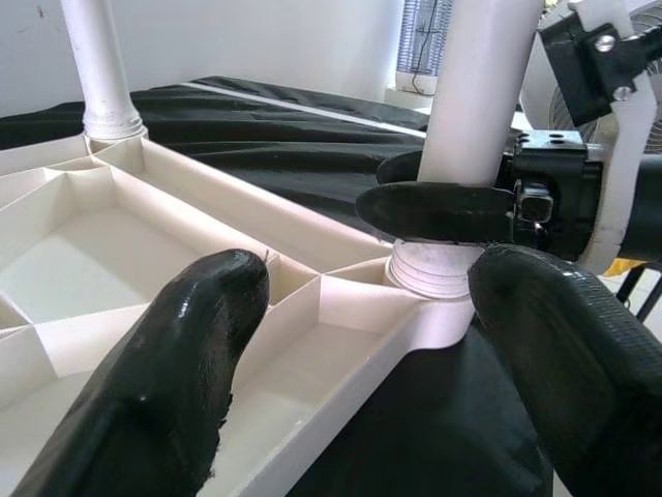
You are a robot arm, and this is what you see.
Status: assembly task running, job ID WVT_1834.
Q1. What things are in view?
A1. A ribbed white plastic piece with tubular legs, black gripper fingers, another gripper, a black sheet, and part of a fan.

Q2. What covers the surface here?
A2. A black sheet

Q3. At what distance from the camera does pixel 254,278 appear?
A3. 3.5 in

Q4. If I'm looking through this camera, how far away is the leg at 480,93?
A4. 6.8 in

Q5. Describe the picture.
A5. A robot gripper holds one of the white tubular legs on a ribbed white plastic piece, with black gripper fingers in the foreground.

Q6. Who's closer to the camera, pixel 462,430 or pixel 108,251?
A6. pixel 462,430

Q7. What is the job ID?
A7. The job ID is WVT_1834.

